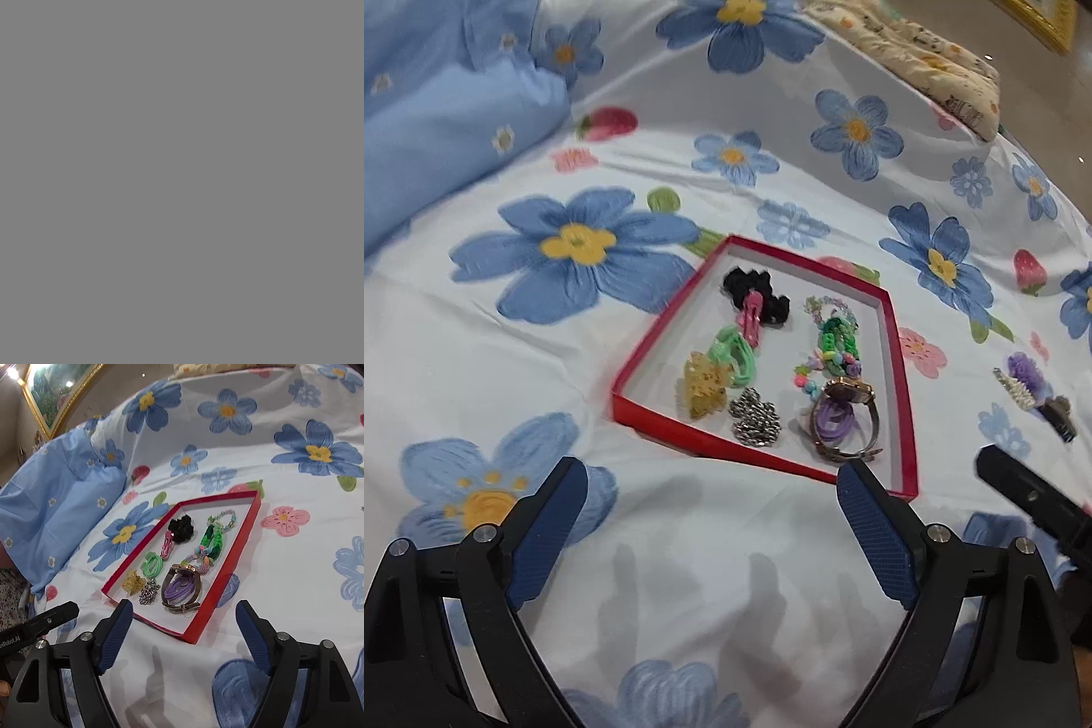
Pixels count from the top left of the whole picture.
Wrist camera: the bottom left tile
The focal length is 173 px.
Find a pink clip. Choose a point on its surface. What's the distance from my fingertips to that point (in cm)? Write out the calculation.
Where the fingertips would meet: pixel (184, 603), depth ≈ 12.9 cm
Pink clip: pixel (167, 543), depth ≈ 32.5 cm
Ahead = object depth − fingertip depth = 32.5 − 12.9 = 19.6 cm
Right of the fingertips ≈ -3.1 cm
Down from the fingertips ≈ -6.0 cm
Total distance = √(ahead² + right² + down²) = √(19.6² + (-3.1)² + (-6.0)²) = 20.7 cm
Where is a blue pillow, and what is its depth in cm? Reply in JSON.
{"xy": [53, 510], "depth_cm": 63.0}
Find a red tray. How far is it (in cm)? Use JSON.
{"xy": [238, 549], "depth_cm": 22.9}
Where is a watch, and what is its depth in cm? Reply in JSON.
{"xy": [182, 588], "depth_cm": 22.7}
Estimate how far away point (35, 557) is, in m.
0.532
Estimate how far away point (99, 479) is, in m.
0.655
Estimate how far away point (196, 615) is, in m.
0.165
